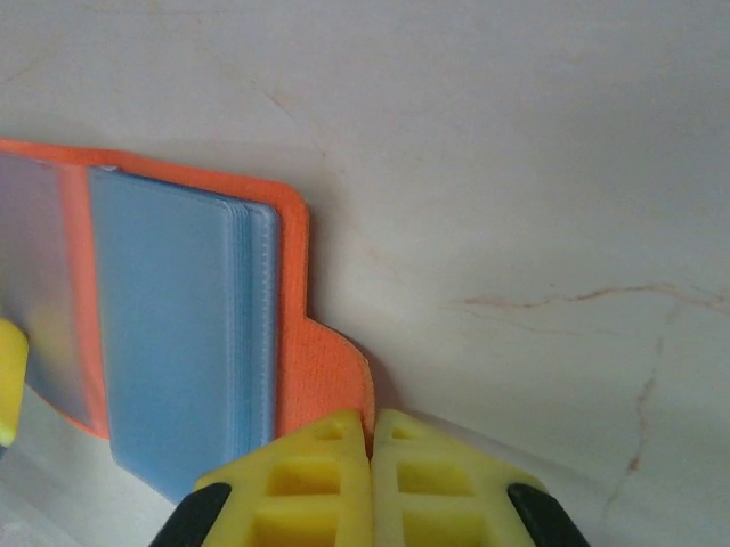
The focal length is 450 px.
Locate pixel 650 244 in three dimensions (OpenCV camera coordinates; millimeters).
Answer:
(49, -5, 76)

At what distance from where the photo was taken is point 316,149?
102mm

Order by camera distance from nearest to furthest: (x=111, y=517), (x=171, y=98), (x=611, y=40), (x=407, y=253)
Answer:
(x=611, y=40), (x=407, y=253), (x=171, y=98), (x=111, y=517)

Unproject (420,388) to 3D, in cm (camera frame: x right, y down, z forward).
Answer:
(1.3, 2.6, 10.3)

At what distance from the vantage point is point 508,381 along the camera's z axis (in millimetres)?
93

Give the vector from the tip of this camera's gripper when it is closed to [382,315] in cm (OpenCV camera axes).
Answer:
(0.3, -2.4, 1.0)

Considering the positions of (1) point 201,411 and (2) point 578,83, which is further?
(1) point 201,411

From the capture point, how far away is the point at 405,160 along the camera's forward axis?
0.092 m

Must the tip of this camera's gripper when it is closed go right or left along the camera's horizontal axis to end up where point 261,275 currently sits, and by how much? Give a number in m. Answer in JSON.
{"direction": "left", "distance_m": 0.024}

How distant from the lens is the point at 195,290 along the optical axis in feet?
0.356

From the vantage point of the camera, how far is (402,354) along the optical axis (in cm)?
10.4

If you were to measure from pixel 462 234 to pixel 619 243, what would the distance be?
2.8cm

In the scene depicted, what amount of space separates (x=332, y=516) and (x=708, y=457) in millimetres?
69

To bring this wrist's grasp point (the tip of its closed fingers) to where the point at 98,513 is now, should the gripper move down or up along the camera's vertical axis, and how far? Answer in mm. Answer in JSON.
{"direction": "down", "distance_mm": 69}

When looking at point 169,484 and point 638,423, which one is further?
point 169,484

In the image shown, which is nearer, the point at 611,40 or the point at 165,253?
the point at 611,40

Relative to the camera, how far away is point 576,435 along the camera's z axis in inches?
3.52

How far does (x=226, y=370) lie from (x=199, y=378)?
12 mm

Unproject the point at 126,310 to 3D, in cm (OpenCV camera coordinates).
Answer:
(-6.8, 1.1, 12.7)

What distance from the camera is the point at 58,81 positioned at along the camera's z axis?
5.40 inches

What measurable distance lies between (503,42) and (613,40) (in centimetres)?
1.7

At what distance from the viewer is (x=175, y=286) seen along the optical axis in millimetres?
112

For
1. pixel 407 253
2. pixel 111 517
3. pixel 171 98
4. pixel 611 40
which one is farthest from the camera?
pixel 111 517

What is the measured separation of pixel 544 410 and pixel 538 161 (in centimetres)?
5.0

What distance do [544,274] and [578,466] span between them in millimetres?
41

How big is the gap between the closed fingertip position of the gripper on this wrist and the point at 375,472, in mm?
27

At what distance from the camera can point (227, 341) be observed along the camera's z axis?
0.106m
